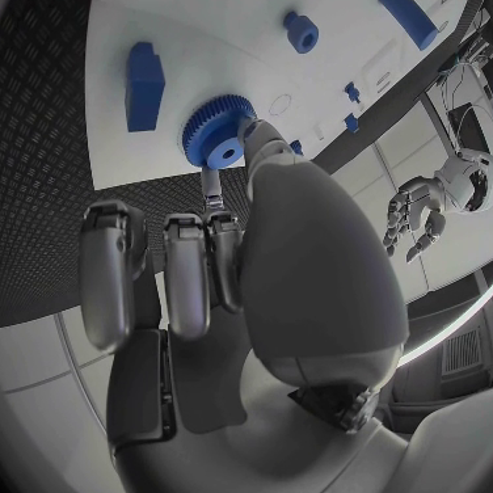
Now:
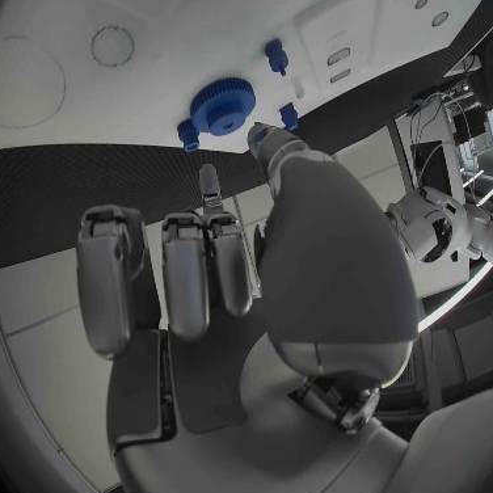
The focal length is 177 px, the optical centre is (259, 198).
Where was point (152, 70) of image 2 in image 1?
[291, 114]
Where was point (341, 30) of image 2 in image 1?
[384, 65]
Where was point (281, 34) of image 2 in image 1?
[353, 79]
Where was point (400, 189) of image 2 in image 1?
[443, 155]
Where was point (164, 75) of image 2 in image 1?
[295, 116]
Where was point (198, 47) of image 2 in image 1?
[315, 98]
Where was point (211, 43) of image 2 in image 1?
[322, 94]
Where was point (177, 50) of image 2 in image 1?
[306, 102]
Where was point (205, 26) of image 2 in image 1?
[322, 87]
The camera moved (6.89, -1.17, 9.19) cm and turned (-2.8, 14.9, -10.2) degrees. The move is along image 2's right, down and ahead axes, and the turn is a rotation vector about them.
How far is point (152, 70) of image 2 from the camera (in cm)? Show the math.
Same point in image 1: (291, 114)
Lens distortion: too large to triangulate
Depth ≈ 9.0 cm
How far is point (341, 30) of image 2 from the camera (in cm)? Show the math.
Same point in image 1: (384, 65)
Lens distortion: too large to triangulate
Depth ≈ 10.7 cm
